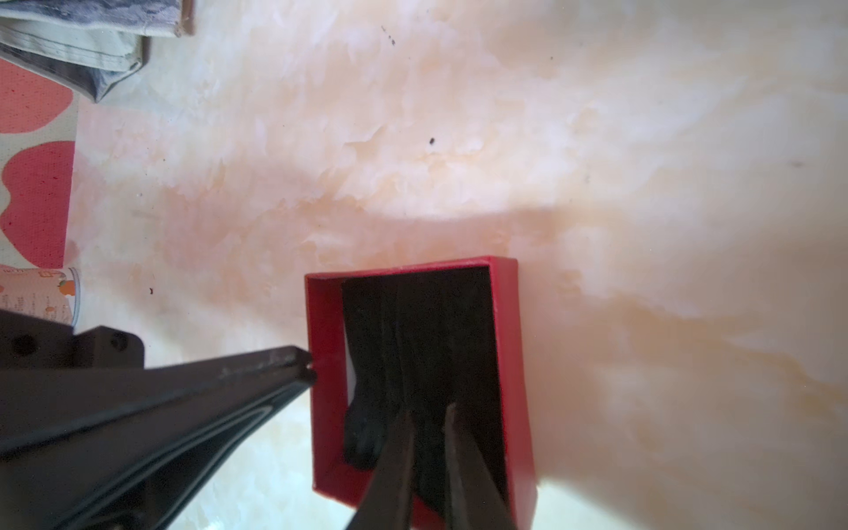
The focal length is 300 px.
The alignment correction needed for the red box at pixel x=340, y=482 in the end effector's frame is 4 centimeters left and 5 centimeters down.
Along the camera's viewing axis, the red box at pixel x=340, y=482 is 12 centimeters out.
